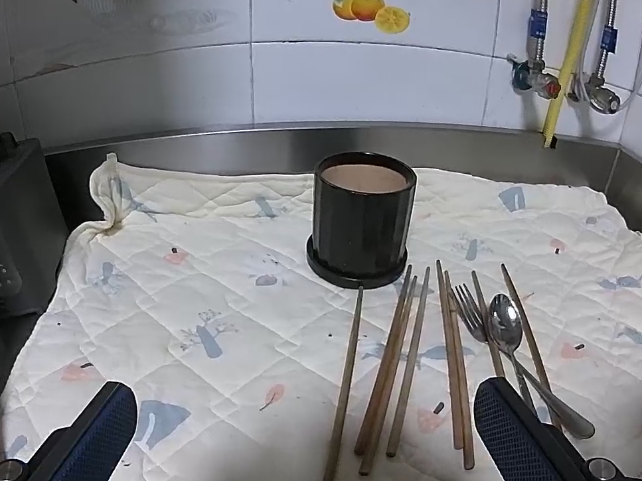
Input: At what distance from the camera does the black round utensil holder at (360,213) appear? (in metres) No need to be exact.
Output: 0.38 metres
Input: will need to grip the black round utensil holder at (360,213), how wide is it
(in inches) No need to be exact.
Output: 4 inches
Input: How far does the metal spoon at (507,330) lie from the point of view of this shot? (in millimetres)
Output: 342 millimetres
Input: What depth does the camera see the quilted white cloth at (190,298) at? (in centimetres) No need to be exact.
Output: 41 centimetres
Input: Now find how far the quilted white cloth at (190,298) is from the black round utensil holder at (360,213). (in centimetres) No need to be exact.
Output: 19 centimetres
